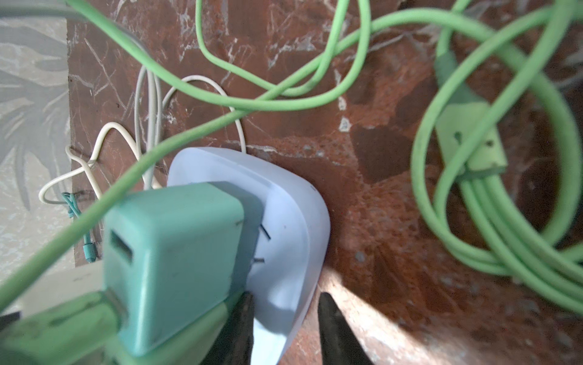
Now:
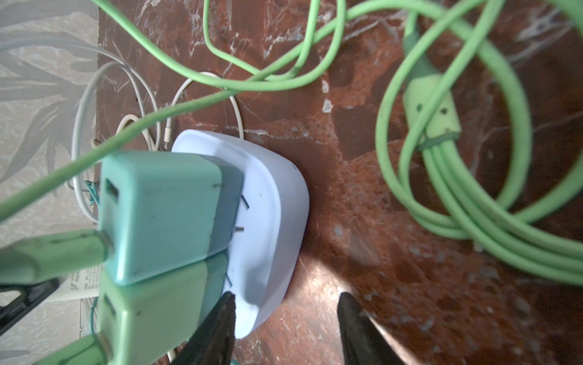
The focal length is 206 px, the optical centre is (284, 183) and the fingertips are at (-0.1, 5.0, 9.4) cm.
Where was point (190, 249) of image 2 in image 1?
[210, 296]
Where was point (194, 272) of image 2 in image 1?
[214, 318]
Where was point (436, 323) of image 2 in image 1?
[470, 354]
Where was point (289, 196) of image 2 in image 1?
[315, 225]
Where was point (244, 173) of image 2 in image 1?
[265, 202]
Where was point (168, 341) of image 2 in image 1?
out of view
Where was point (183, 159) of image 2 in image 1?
[199, 195]
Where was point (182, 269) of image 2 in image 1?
[202, 318]
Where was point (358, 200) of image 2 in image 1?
[382, 226]
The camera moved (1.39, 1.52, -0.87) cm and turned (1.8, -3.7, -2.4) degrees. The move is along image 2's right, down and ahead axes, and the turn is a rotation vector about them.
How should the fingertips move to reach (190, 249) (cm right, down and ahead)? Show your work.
In image 1: (210, 296)
Lens distortion: small
With the camera's turn undone = (210, 296) rotated by (-1.8, 3.7, 2.4) degrees = (219, 299)
Parallax in y = 299 − 249 = 50 px
Pixels from centre = 299 − 183 = 116 px
Depth = (focal length × move down − pixels from centre × move ahead) ÷ parallax = (206 × 1.52 − 116 × (-0.87)) ÷ 50 = (313.12 − (-100.92)) ÷ 50 = 414.04 ÷ 50 = 8.3 cm
Right of the camera ≈ -3.8 cm
Down from the camera ≈ 2.5 cm
From the fingertips = (right, down, depth) − fingertips = (-3.8, 2.5, 8.3) − (-0.1, 5.0, 9.4) = (-3.7, -2.5, -1.1) cm
Would the fingertips close on that exact spot? no
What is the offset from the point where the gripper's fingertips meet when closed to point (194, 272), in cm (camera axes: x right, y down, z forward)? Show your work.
In image 1: (214, 318)
Lens distortion: small
With the camera's turn undone = (214, 318) rotated by (-1.8, 3.7, 2.4) degrees = (222, 322)
Parallax in y = 322 − 272 = 50 px
Pixels from centre = 322 − 183 = 139 px
Depth = (focal length × move down − pixels from centre × move ahead) ÷ parallax = (206 × 1.52 − 139 × (-0.87)) ÷ 50 = (313.12 − (-120.93)) ÷ 50 = 434.05 ÷ 50 = 8.7 cm
Right of the camera ≈ -3.8 cm
Down from the camera ≈ 3.5 cm
From the fingertips = (right, down, depth) − fingertips = (-3.8, 3.5, 8.7) − (-0.1, 5.0, 9.4) = (-3.7, -1.5, -0.7) cm
Would the fingertips close on that exact spot? maybe
